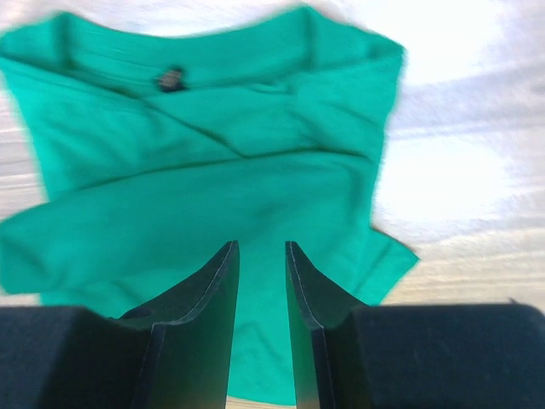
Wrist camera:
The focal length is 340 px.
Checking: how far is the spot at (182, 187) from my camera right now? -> 0.182 m
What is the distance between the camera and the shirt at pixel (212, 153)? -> 0.192 m
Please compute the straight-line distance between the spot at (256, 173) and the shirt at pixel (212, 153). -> 0.030 m
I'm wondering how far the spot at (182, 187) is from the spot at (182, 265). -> 0.049 m
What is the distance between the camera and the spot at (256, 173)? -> 0.183 m
